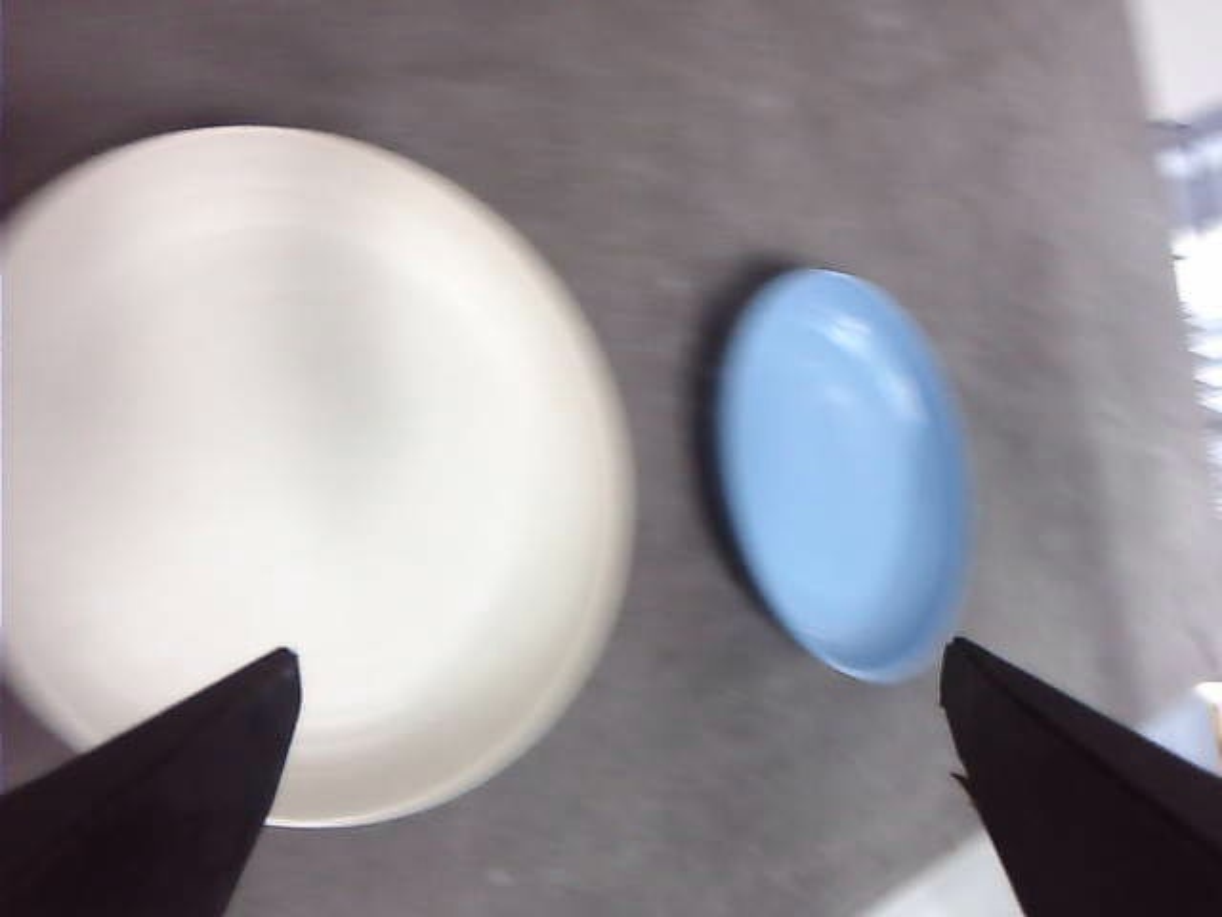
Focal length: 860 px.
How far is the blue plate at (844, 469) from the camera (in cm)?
42.0
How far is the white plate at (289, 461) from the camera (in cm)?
25.2
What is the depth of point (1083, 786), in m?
0.089
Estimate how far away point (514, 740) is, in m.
0.281
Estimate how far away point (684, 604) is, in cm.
37.3
